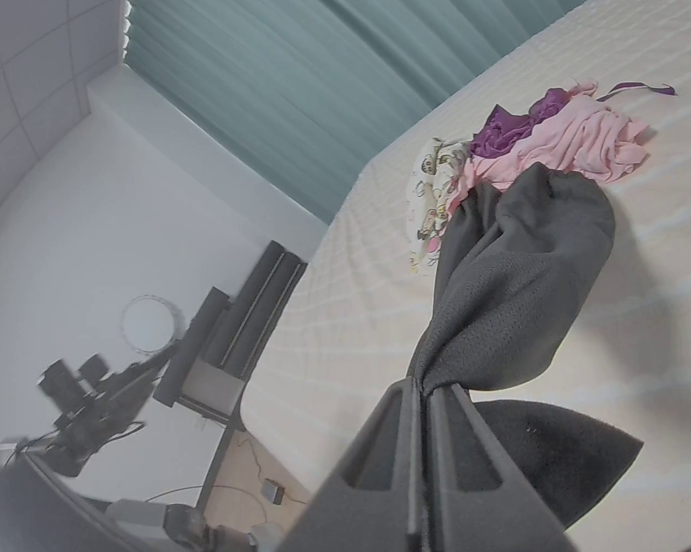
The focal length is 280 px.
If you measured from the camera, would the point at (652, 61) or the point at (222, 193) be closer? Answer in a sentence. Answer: The point at (652, 61) is closer to the camera.
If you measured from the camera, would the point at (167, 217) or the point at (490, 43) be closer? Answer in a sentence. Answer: The point at (490, 43) is closer to the camera.
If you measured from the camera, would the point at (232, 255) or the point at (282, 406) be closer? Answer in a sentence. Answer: The point at (282, 406) is closer to the camera.
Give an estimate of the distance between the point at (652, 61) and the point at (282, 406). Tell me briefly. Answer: 1.1 metres
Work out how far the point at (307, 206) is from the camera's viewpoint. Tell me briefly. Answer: 2.8 metres from the camera.
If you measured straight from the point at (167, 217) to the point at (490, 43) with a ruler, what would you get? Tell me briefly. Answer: approx 2.8 metres
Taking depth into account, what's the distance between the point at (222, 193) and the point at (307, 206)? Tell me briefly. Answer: ~0.8 metres
